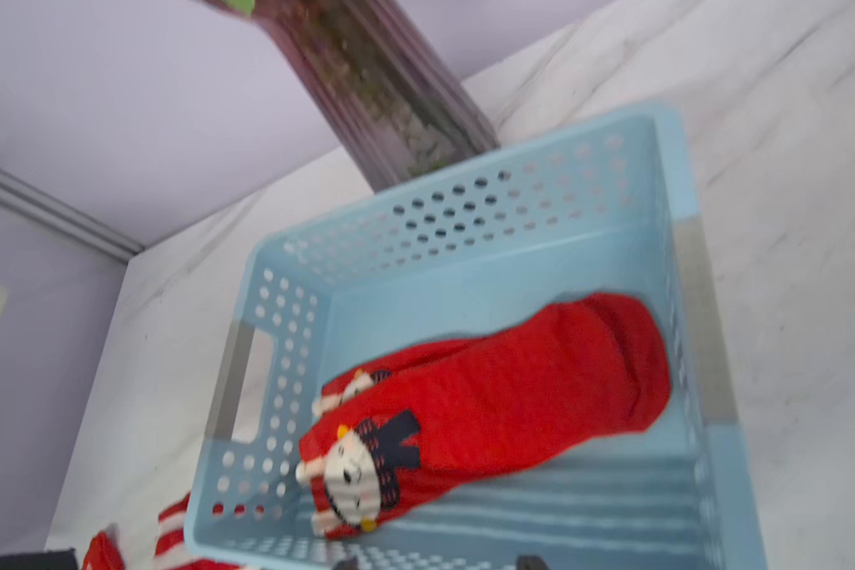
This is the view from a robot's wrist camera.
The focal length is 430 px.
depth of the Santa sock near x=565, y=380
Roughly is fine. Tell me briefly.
Roughly 26 cm.
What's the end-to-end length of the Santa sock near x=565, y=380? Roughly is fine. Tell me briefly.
Somewhere around 26 cm.
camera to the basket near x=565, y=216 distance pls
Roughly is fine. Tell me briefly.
Maybe 28 cm.
